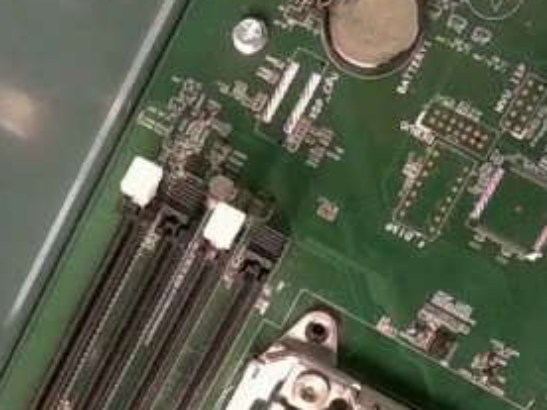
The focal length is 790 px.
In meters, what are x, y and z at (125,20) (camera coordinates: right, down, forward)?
(-0.030, -0.037, 0.163)

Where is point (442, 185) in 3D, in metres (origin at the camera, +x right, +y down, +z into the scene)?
(0.037, -0.004, 0.180)

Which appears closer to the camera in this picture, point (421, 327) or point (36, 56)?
point (36, 56)

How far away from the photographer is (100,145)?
0.589 feet

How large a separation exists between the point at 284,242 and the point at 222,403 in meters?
0.040

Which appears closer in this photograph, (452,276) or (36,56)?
(36,56)

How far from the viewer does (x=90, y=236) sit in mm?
186

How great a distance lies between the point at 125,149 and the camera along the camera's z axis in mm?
186

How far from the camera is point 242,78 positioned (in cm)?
18.4

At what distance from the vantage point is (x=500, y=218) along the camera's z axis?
17.8 cm

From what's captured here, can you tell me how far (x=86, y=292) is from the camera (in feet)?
0.596

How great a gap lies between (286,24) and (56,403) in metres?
0.102

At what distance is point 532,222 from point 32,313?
0.386ft

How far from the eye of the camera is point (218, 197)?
18.0 centimetres

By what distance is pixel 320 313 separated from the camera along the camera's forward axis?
0.179 meters

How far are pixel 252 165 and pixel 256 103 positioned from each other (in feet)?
0.046

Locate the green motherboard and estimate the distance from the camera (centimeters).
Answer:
[474,113], 18.0 centimeters

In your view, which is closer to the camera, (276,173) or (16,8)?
(16,8)
